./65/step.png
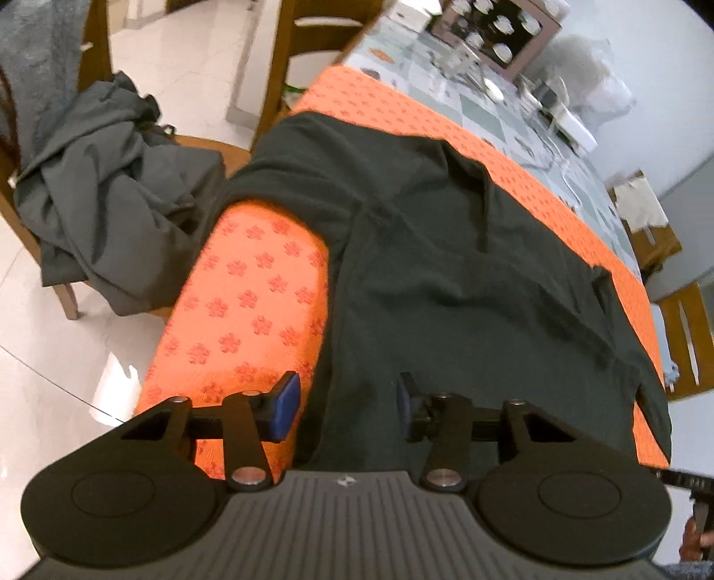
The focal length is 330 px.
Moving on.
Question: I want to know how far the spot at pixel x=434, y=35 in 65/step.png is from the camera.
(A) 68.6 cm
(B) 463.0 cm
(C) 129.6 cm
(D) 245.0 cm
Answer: (A)

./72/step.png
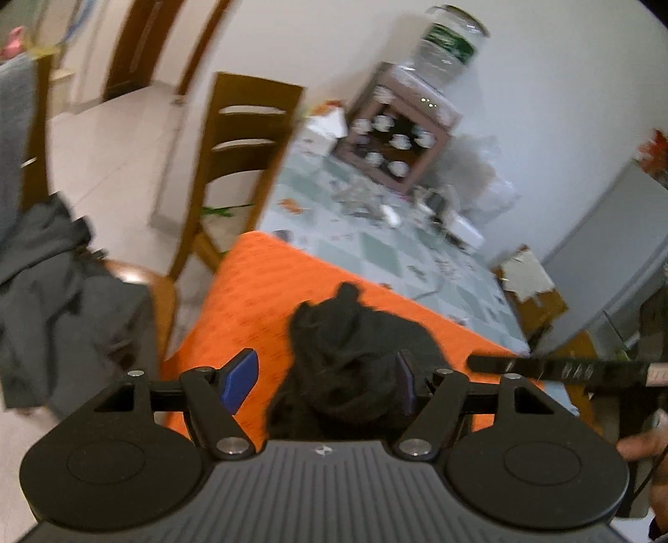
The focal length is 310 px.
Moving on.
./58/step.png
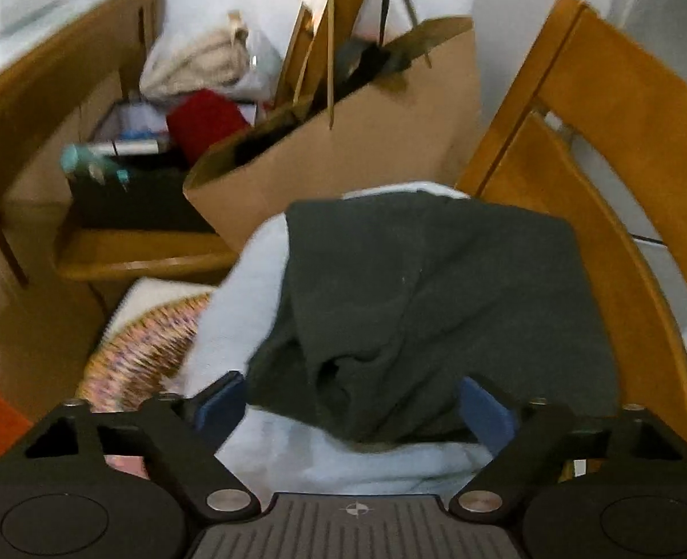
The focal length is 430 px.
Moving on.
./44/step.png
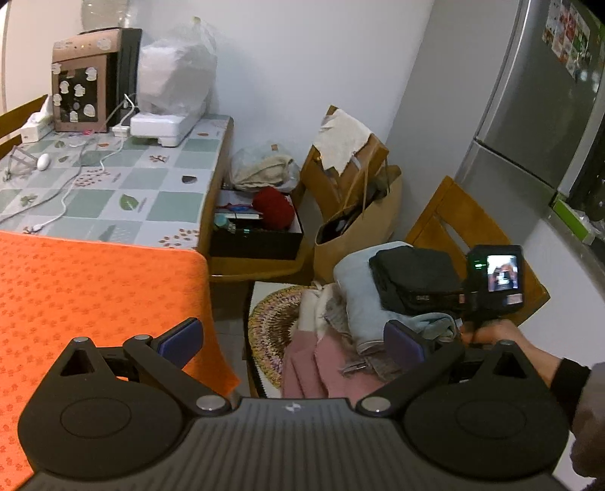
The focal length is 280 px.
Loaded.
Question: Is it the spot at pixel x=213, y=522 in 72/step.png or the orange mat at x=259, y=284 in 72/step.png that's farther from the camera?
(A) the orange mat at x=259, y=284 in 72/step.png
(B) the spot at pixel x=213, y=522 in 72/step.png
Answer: (A)

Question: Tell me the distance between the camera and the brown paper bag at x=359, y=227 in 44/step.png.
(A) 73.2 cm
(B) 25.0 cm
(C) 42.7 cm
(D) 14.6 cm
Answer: (A)

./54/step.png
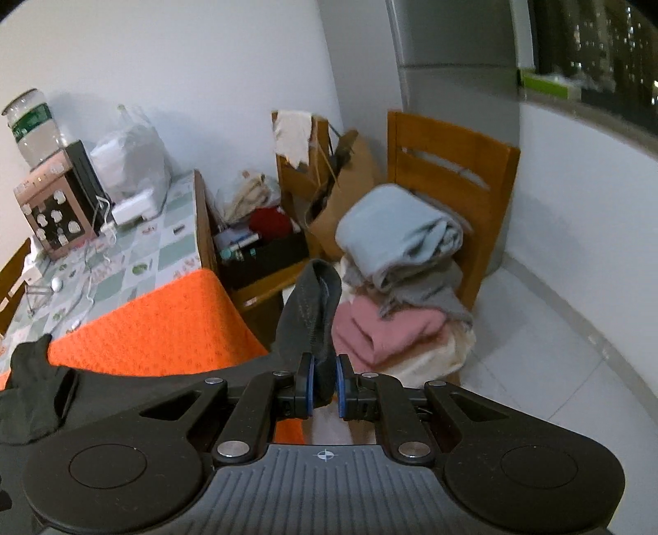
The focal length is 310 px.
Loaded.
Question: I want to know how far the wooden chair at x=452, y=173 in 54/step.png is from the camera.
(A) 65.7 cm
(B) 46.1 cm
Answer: (A)

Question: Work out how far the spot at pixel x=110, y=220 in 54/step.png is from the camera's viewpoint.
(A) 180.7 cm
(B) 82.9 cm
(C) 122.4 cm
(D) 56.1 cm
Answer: (B)

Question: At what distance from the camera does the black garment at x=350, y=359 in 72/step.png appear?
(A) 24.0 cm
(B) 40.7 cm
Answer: (A)

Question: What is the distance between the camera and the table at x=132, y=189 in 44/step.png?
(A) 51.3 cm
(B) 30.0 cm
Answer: (A)

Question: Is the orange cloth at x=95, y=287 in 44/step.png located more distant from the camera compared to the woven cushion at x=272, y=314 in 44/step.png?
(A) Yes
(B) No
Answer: (B)

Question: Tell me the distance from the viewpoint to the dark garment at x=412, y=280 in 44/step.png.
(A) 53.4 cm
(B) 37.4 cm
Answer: (A)

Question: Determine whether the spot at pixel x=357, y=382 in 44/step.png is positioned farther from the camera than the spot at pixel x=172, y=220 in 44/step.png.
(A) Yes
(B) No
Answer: (A)

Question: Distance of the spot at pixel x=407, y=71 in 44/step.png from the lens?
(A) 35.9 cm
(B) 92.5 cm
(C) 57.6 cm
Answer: (B)

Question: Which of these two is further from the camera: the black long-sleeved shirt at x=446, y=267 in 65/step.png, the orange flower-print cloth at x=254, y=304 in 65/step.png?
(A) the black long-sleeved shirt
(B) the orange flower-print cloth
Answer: (A)

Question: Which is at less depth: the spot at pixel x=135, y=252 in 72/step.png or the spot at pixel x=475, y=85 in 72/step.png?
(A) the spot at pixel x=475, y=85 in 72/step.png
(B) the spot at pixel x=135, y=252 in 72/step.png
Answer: (A)

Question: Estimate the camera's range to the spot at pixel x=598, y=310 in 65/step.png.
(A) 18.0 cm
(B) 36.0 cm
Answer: (B)

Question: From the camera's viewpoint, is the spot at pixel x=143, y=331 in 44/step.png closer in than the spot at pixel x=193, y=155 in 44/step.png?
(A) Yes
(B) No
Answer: (A)

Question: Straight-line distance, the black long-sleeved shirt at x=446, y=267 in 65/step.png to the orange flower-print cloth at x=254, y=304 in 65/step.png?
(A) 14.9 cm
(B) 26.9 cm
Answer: (A)

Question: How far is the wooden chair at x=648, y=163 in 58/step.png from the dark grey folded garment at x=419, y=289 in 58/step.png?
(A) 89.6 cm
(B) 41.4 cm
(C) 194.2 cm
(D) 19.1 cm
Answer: (D)

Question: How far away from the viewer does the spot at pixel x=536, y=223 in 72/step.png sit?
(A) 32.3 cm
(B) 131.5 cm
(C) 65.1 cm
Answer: (B)

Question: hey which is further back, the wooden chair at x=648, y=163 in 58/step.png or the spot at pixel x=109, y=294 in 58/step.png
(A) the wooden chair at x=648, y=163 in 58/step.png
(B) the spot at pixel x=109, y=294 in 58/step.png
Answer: (B)

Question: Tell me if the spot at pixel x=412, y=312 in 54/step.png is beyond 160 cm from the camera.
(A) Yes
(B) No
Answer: (B)

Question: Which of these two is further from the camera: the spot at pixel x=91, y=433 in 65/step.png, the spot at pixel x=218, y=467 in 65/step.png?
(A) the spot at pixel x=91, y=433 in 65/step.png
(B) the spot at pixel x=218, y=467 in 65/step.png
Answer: (A)

